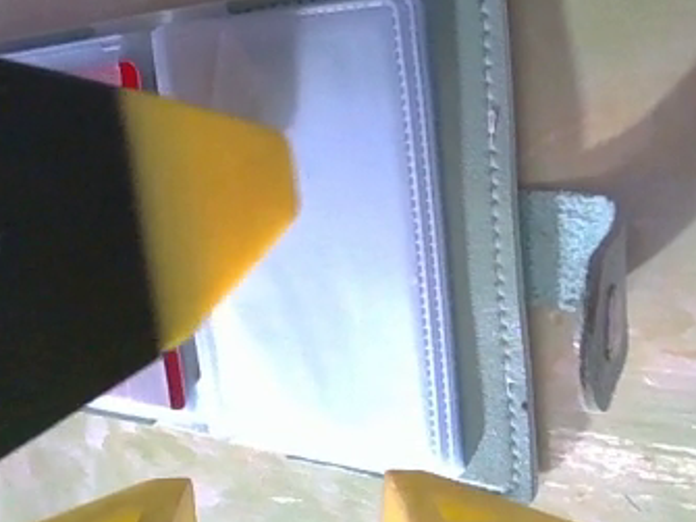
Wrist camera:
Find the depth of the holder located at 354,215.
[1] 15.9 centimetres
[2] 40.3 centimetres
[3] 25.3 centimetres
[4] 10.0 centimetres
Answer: [1] 15.9 centimetres
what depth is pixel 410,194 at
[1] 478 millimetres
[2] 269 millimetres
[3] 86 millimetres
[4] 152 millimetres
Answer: [4] 152 millimetres
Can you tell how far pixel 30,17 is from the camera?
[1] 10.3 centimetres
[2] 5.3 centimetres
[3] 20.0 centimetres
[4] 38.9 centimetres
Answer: [3] 20.0 centimetres
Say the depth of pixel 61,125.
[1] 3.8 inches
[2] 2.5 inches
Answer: [1] 3.8 inches
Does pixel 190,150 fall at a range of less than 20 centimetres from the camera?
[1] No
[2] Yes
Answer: [2] Yes
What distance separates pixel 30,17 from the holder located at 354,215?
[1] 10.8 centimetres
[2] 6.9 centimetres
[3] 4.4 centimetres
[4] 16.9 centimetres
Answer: [1] 10.8 centimetres
